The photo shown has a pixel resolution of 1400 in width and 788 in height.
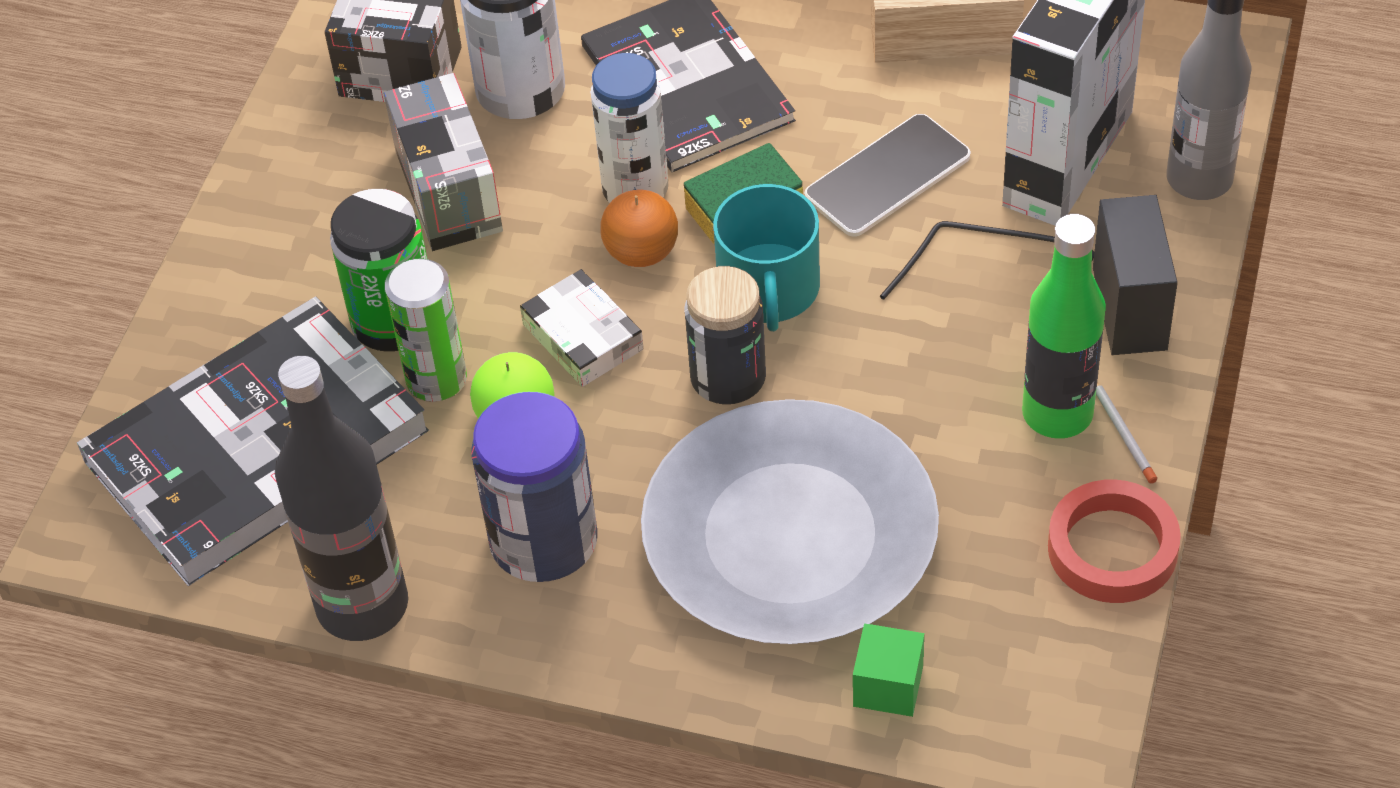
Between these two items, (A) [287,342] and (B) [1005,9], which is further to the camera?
(B) [1005,9]

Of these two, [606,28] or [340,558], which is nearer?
[340,558]

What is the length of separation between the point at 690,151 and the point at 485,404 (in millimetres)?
355

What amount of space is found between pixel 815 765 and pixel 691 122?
0.67 m

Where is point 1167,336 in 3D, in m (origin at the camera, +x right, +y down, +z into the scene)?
(0.396, -0.049, 2.253)

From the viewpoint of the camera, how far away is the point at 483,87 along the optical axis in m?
2.45

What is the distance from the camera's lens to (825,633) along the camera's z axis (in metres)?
2.08

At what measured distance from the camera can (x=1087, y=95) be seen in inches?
89.53

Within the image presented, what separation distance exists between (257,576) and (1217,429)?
1.31 meters

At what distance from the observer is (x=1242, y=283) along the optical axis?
9.377 feet

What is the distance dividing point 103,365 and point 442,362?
4.489 ft

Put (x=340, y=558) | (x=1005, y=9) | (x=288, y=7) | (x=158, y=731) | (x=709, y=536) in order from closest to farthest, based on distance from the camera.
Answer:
(x=340, y=558) → (x=709, y=536) → (x=1005, y=9) → (x=158, y=731) → (x=288, y=7)

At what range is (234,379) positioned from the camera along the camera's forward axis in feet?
7.42

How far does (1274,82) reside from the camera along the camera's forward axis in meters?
2.46

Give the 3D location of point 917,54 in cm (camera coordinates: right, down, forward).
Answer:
(20.4, -31.8, 248.9)

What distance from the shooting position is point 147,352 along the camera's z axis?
2323 millimetres

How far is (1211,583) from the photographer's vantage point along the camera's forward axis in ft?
10.46
